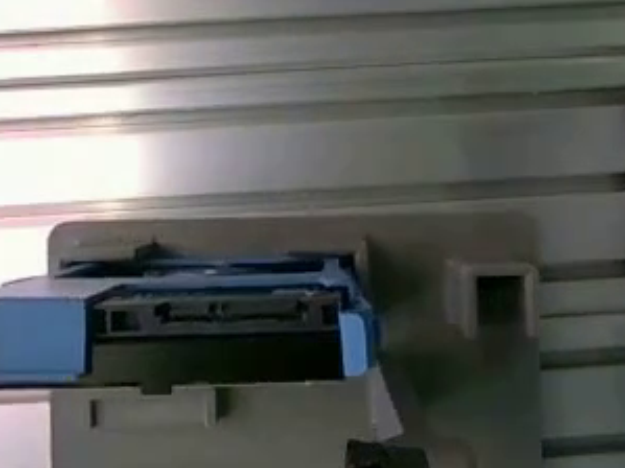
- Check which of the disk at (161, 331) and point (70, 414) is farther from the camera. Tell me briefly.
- Point (70, 414) lies farther out.
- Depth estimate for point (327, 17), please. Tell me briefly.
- Looks like 37.2 centimeters.
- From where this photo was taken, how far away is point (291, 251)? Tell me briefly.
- It's roughly 36.2 centimeters from the lens.
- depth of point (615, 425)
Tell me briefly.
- Approximately 38.2 centimeters.
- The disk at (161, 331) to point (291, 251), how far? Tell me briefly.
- Estimated: 14.2 centimeters.
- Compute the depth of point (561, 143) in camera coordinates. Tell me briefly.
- I'd estimate 37.4 centimeters.
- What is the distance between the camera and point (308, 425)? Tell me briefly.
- 37.6 centimeters from the camera.
